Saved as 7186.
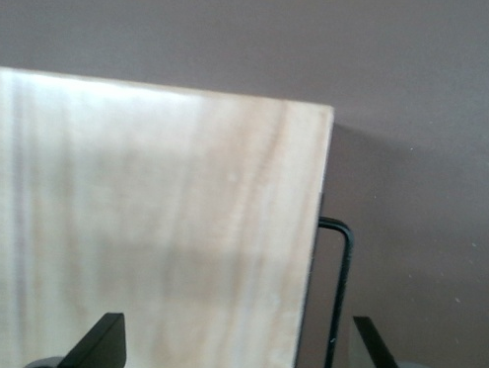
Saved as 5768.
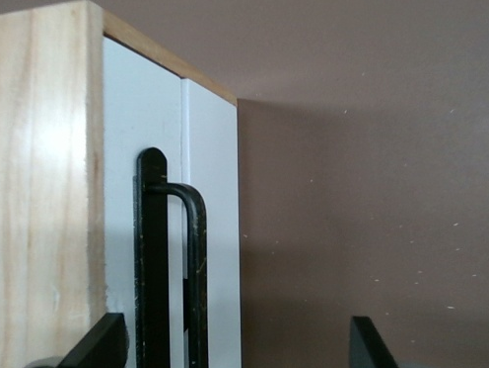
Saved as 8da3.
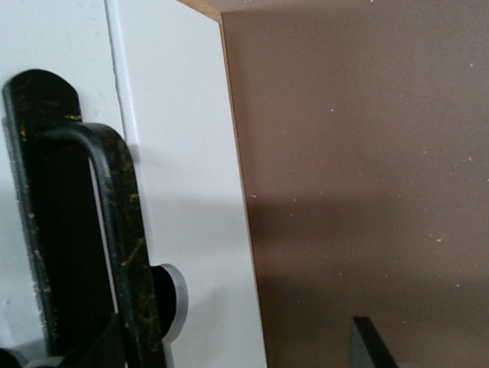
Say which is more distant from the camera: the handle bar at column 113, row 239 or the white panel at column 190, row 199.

The white panel.

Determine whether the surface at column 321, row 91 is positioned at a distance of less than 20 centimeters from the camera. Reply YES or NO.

NO.

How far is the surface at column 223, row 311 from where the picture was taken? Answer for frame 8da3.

24.0 centimeters.

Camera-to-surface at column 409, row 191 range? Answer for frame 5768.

32.7 centimeters.

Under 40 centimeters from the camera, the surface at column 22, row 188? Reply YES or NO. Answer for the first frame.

YES.

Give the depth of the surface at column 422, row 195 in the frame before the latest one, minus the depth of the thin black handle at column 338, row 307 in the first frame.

-15.0 centimeters.

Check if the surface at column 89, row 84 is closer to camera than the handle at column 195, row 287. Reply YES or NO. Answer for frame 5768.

YES.

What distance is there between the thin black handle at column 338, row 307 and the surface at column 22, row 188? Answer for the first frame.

37.0 centimeters.

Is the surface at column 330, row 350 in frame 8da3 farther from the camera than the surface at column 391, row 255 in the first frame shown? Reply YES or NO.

NO.

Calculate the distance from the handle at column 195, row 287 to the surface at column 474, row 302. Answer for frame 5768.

24.3 centimeters.

